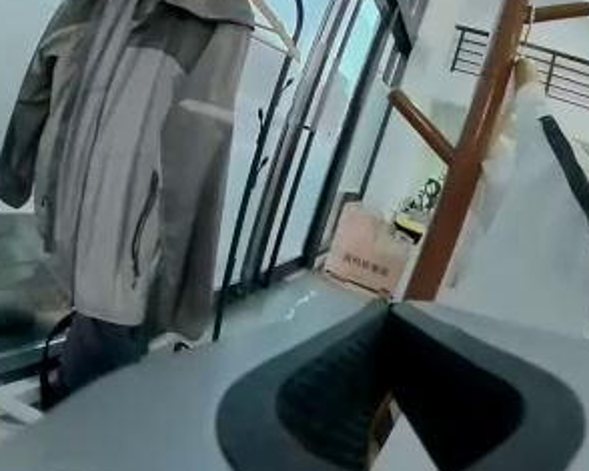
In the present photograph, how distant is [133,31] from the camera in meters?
0.486

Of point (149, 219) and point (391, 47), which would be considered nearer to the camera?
point (149, 219)

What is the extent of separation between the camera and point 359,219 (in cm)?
254.0

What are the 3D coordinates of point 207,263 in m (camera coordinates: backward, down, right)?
(-0.619, 0.056, -0.169)

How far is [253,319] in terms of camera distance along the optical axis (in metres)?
1.892

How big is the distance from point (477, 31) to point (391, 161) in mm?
2764

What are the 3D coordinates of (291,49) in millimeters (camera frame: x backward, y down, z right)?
(-669, -456, -30)

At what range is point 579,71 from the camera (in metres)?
2.632

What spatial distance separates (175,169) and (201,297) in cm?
25.5

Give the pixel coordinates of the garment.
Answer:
(563,241)

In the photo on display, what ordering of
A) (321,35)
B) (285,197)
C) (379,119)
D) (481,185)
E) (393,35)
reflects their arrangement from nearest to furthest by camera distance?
(481,185), (321,35), (285,197), (393,35), (379,119)

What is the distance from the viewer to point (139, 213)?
2.029 feet

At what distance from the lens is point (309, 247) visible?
2709 mm

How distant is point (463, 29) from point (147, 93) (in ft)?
16.127

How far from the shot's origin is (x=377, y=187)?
10.907 ft

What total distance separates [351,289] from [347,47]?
1969 millimetres

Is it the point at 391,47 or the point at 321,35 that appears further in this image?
the point at 391,47

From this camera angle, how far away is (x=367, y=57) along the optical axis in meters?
2.122
